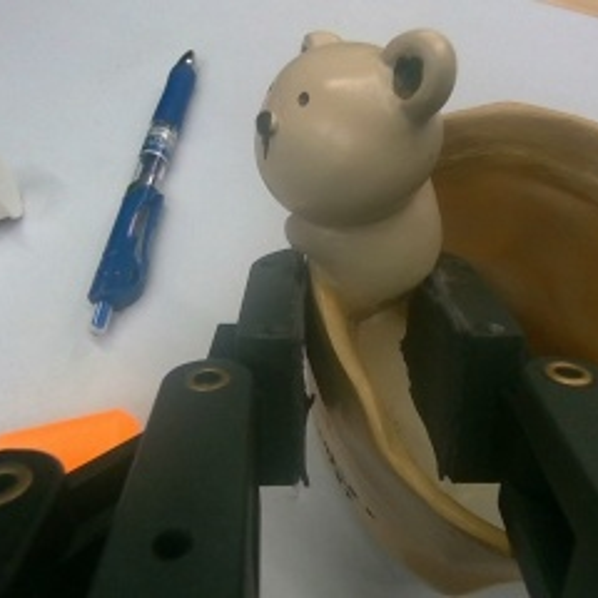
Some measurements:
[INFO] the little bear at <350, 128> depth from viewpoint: 6.3 cm.
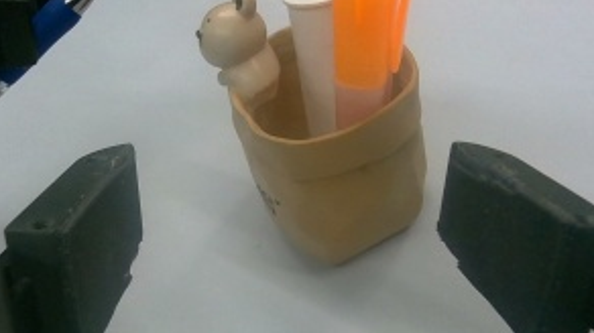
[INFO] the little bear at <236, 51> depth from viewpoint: 16.3 cm.
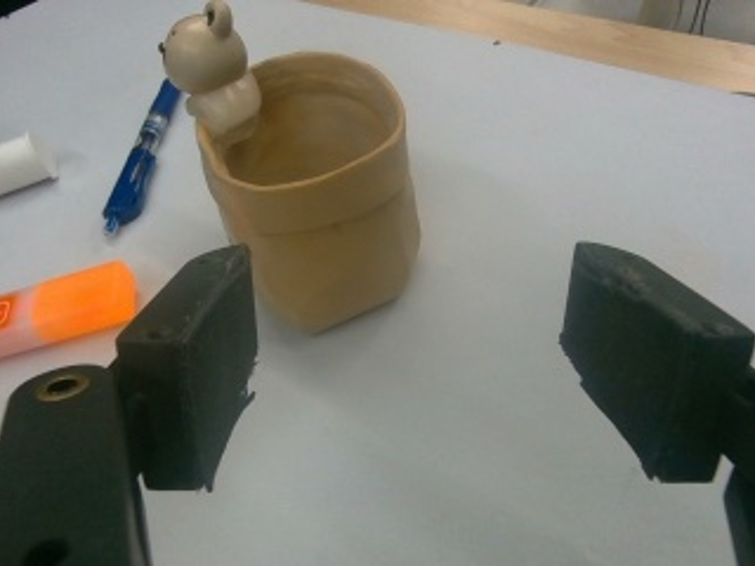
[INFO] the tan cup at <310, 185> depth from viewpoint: 14.3 cm.
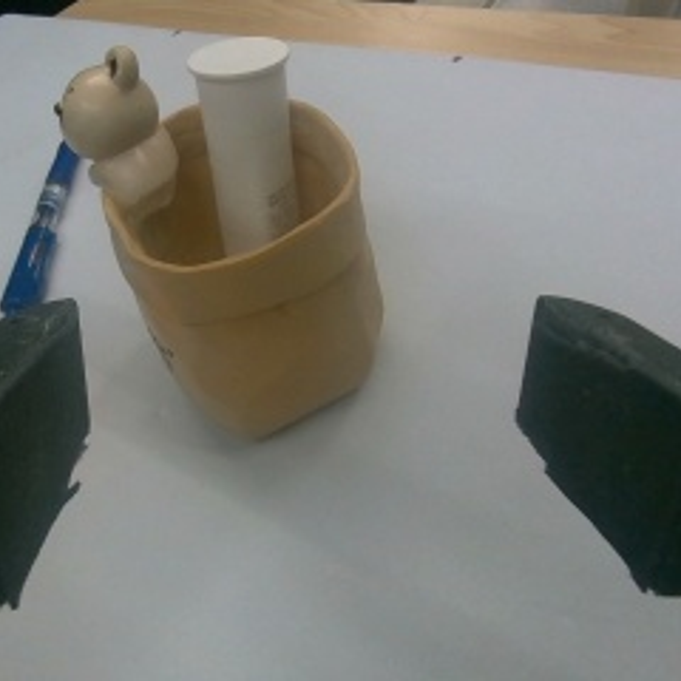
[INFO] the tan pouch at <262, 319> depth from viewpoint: 15.3 cm.
